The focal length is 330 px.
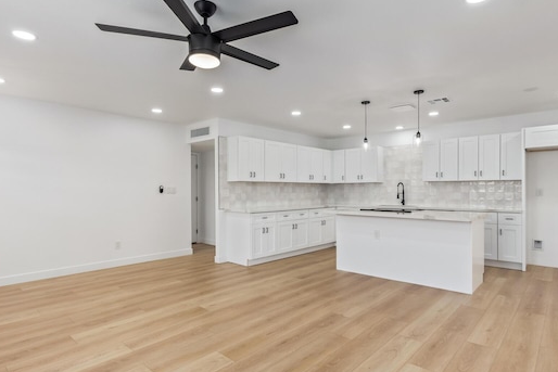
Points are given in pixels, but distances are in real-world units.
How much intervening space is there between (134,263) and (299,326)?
3905 mm

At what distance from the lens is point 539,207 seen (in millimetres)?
5442

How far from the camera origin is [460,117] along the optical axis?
5834mm

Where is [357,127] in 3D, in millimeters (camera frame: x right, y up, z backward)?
(1651, 1224, -6837)

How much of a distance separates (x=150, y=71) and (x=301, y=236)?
4109mm

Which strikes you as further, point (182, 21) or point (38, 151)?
point (38, 151)

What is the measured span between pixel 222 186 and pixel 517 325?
15.3ft

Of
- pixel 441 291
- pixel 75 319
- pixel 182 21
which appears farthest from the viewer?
pixel 441 291

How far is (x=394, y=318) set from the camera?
3.23 meters

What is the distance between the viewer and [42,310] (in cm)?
356

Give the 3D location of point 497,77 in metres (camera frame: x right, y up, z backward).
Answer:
(2.55, 1.26, -3.79)

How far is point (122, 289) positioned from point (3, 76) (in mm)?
2897

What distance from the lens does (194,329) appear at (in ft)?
9.92

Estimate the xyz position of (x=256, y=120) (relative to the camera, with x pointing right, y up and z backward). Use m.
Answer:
(-0.42, 1.23, -6.21)

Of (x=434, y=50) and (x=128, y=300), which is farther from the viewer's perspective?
(x=128, y=300)

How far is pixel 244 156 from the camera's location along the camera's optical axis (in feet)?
19.4

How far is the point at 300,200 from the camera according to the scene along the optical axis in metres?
7.57

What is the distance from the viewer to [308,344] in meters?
2.70

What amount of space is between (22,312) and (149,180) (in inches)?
116

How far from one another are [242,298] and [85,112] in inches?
157

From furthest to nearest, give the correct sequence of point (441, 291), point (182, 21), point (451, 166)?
point (451, 166) > point (441, 291) > point (182, 21)

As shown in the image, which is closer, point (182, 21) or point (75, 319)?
point (182, 21)

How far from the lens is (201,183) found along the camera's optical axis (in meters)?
8.44
